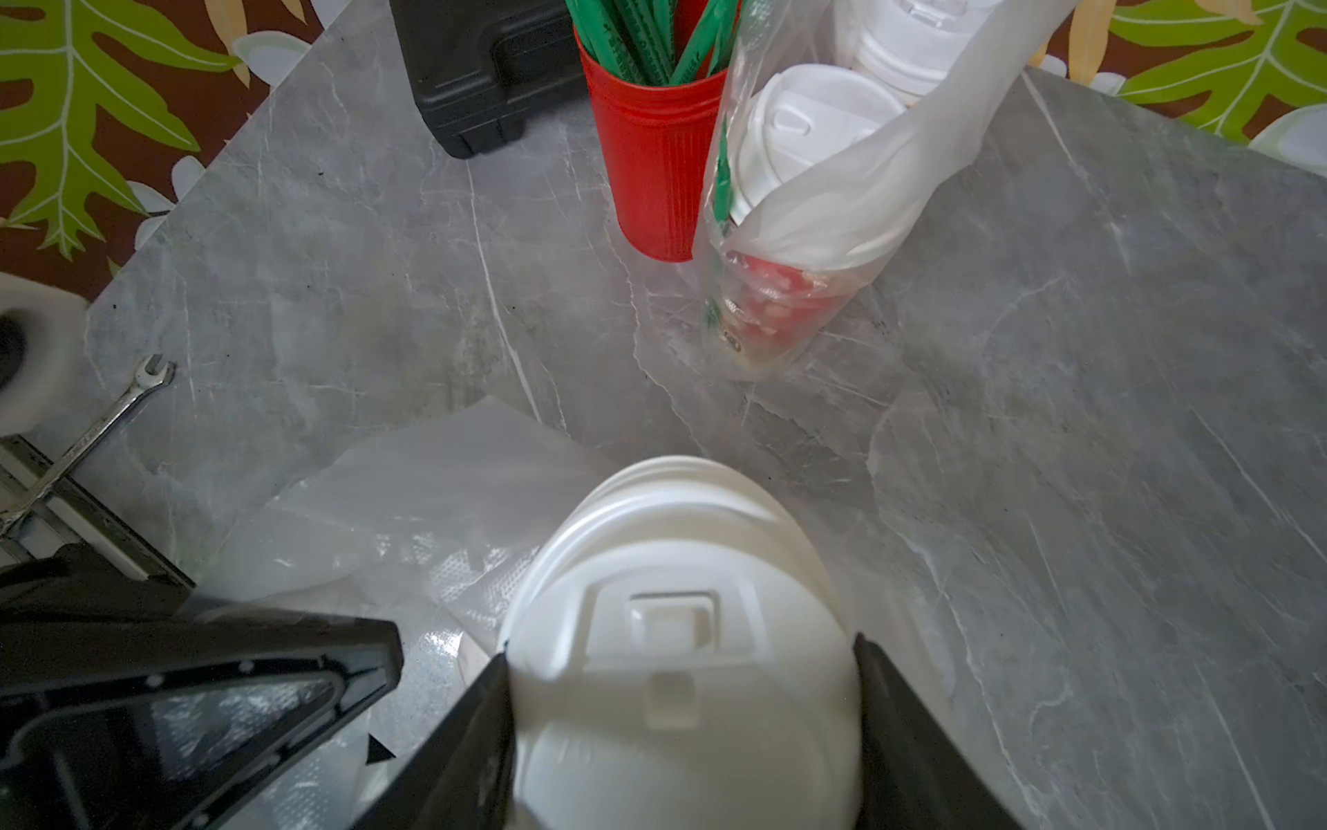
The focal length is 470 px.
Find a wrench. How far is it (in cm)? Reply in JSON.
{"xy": [154, 373], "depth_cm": 39.6}
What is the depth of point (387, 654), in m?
0.13
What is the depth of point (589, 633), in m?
0.08
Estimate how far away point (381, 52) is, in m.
0.46
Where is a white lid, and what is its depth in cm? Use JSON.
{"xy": [679, 652], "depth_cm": 8.2}
